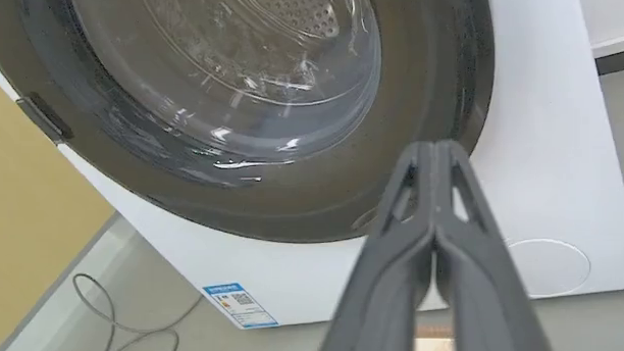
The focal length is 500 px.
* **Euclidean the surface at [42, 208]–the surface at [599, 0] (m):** 1.240
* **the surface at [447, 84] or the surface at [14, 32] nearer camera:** surface at [447, 84]
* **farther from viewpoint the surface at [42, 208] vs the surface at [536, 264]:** surface at [42, 208]
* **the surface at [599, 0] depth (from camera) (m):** 0.801
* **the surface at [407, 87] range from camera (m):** 0.425
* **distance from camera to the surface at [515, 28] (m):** 0.377
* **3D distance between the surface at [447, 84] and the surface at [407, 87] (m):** 0.040
